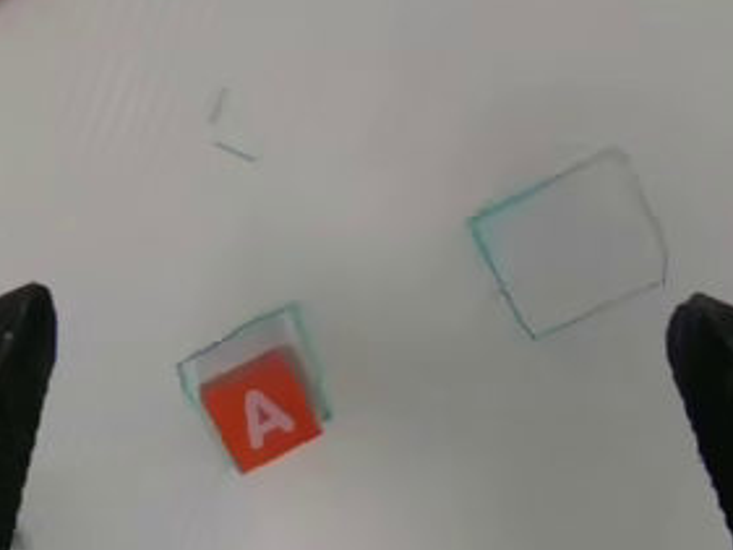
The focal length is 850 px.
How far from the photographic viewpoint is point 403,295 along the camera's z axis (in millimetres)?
282

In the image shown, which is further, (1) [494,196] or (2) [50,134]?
(1) [494,196]

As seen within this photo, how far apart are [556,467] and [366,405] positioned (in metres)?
0.07

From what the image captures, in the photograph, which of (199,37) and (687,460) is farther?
(687,460)

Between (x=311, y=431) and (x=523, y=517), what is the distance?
0.09 m

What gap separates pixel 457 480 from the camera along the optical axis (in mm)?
294

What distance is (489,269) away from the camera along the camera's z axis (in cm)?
28.8

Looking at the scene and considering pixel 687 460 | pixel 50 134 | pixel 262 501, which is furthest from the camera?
pixel 687 460

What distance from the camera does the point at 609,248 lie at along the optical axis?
0.976 feet

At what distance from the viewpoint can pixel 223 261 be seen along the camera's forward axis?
0.875ft

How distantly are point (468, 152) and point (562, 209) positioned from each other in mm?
38

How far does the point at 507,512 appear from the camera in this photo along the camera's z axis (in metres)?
0.30

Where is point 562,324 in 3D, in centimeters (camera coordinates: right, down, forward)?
(6.6, 1.8, 29.6)

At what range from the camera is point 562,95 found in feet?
0.94

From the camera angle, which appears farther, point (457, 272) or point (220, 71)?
point (457, 272)

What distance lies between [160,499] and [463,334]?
11.5 cm

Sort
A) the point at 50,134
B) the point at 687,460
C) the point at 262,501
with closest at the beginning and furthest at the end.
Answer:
1. the point at 50,134
2. the point at 262,501
3. the point at 687,460

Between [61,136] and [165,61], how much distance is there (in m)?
0.04

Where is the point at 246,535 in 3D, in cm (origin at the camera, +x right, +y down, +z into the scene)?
(-4.1, 8.9, 27.8)

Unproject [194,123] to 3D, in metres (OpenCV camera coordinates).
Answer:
(-0.053, -0.046, 0.260)

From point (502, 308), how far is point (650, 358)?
0.195 feet

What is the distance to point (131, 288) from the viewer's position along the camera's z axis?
26.1 cm

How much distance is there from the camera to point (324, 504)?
0.930 feet
